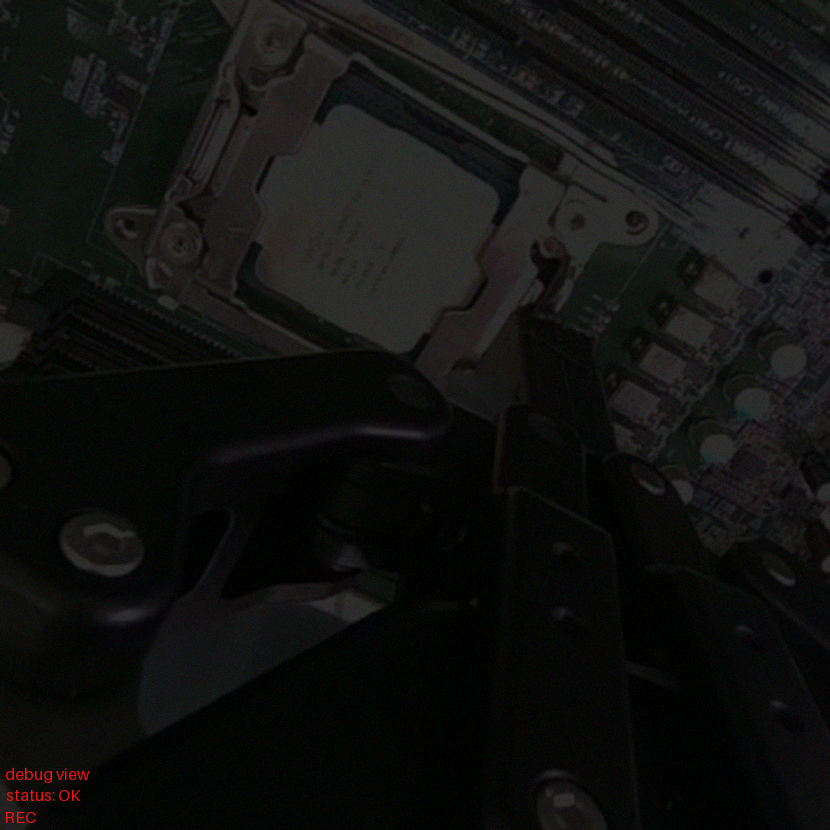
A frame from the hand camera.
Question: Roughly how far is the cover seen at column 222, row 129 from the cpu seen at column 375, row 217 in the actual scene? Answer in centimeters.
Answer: 3.5 centimetres.

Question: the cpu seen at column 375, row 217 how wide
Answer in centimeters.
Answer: 4.8 centimetres.

